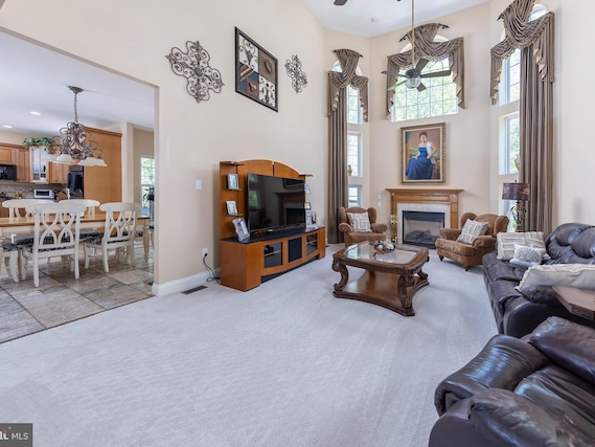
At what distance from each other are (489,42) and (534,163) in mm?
2871

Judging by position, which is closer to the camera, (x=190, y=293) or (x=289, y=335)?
(x=289, y=335)

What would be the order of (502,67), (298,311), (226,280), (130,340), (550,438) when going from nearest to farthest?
1. (550,438)
2. (130,340)
3. (298,311)
4. (226,280)
5. (502,67)

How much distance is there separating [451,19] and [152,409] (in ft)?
26.1

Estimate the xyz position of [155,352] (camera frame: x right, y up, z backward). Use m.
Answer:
(-1.03, -0.93, -2.05)

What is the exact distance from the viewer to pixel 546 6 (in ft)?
14.6

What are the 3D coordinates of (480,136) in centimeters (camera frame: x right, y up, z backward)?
(370, 175, -582)

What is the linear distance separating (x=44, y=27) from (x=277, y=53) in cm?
356

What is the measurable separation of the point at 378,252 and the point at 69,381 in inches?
121

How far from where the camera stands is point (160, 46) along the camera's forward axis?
311cm

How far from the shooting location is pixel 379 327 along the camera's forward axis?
8.22 ft

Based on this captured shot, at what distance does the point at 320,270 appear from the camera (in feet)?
14.6

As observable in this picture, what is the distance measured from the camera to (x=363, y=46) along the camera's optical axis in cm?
687

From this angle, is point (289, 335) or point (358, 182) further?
point (358, 182)

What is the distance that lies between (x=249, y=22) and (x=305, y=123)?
213 centimetres

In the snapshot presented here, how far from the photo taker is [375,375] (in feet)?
5.95

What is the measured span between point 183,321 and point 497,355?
2324 millimetres

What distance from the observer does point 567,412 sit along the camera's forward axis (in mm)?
914

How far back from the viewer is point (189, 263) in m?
3.56

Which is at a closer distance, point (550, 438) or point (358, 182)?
point (550, 438)

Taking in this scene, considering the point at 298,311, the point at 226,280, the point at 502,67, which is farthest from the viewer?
the point at 502,67

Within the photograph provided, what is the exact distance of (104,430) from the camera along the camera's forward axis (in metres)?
1.36

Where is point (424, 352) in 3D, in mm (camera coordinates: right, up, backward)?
(921, -940, -2093)
